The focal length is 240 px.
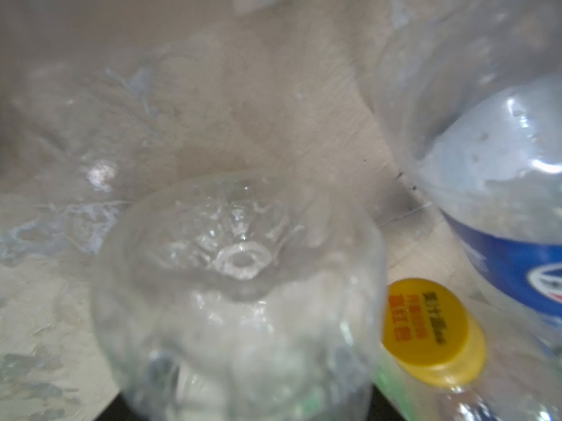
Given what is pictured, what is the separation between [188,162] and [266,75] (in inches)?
1.46

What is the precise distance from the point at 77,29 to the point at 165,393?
0.098 meters

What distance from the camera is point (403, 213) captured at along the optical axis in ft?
0.373

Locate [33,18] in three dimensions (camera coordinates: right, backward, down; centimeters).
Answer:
(-6.4, -5.2, -4.7)

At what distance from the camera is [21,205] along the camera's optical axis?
0.221 feet

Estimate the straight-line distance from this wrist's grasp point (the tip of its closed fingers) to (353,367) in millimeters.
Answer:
44

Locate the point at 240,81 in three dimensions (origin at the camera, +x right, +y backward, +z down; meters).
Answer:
(-0.013, -0.073, -0.038)

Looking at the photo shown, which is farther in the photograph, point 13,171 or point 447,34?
point 447,34

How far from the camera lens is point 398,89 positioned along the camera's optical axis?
89 mm

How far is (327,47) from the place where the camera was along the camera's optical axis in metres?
0.076

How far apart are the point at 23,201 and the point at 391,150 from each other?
0.133 metres

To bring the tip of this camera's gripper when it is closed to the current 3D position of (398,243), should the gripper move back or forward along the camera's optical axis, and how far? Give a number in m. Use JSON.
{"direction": "forward", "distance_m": 0.026}

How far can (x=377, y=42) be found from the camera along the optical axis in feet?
0.263

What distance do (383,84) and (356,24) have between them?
0.068ft

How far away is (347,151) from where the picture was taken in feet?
0.306

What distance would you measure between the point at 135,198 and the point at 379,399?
0.093 m

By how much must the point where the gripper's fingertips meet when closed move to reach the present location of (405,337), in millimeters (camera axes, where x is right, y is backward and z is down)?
(57, 3, -5)

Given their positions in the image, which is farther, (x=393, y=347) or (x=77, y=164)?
(x=393, y=347)

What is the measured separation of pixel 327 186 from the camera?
9.7 cm

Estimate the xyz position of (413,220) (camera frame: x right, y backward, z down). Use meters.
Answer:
(0.060, -0.117, 0.004)

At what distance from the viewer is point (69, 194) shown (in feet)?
0.231

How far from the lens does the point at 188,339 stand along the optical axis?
8.6cm

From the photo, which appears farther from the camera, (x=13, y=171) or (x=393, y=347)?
(x=393, y=347)

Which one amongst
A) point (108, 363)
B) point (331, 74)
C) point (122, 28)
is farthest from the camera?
point (108, 363)

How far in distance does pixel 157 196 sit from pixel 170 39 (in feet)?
0.151

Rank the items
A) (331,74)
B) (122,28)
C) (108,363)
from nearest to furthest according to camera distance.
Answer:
(122,28) < (331,74) < (108,363)

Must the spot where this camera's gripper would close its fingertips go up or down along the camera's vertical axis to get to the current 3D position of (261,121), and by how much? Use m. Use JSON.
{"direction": "up", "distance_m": 0.077}
